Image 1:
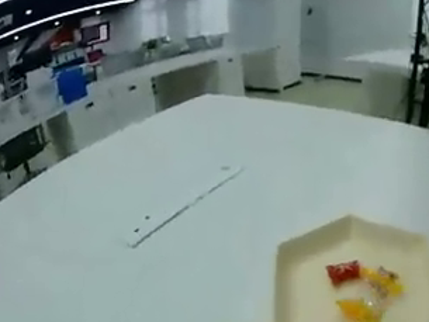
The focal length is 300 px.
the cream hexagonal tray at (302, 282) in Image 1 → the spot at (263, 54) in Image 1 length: 434.1 cm.
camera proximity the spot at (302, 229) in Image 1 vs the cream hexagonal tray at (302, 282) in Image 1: The cream hexagonal tray at (302, 282) in Image 1.
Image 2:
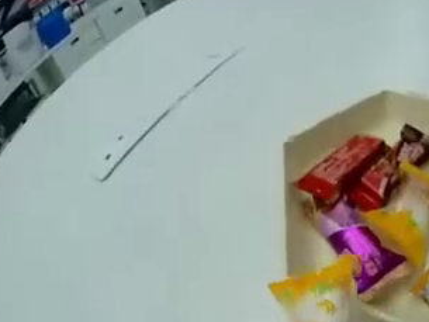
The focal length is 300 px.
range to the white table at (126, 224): 29.7 cm.
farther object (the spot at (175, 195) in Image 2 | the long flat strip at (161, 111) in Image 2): The long flat strip at (161, 111) in Image 2.
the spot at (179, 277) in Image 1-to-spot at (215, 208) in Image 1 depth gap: 13.1 cm.
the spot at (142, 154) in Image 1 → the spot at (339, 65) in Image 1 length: 460.6 cm.
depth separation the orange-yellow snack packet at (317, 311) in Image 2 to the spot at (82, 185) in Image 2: 27.0 cm.
